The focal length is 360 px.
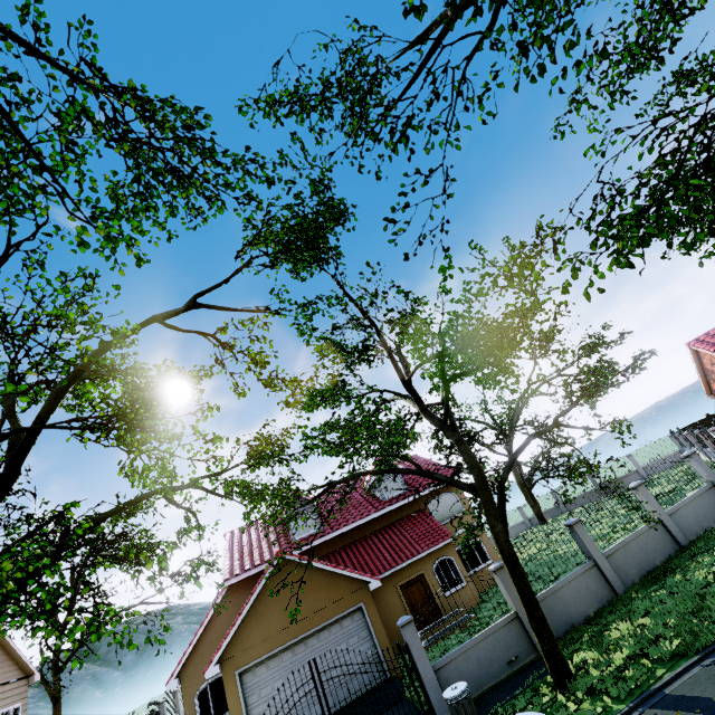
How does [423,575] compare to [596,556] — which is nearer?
[596,556]

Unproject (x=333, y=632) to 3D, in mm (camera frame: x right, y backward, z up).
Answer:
(-947, -14102, -10863)

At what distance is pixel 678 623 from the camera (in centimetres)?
902

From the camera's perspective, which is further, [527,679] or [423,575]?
[423,575]

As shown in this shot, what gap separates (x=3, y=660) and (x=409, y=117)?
27421 millimetres

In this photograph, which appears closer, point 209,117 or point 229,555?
point 209,117

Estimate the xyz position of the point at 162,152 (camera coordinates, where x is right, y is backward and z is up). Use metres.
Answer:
(-4.02, -7.38, 4.23)

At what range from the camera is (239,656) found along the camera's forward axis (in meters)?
13.2

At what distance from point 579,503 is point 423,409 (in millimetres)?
30801

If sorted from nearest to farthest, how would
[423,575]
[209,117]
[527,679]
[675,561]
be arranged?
[209,117]
[527,679]
[675,561]
[423,575]

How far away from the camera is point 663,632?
29.2ft

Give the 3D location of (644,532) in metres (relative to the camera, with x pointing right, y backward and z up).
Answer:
(10.98, -13.70, -6.70)

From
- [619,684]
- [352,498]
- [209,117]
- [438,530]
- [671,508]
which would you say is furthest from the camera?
[352,498]

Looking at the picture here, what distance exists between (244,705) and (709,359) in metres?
29.7

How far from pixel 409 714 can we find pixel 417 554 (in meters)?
8.51

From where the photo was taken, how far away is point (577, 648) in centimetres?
1023

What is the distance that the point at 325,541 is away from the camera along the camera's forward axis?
21.1 metres

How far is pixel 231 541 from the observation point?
77.2 ft

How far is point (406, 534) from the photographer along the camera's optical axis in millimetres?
20891

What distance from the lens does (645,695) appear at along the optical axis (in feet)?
24.0

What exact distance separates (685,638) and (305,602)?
11962 millimetres

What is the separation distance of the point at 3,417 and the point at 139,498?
6.63 meters

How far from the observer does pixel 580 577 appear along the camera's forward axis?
12508 millimetres
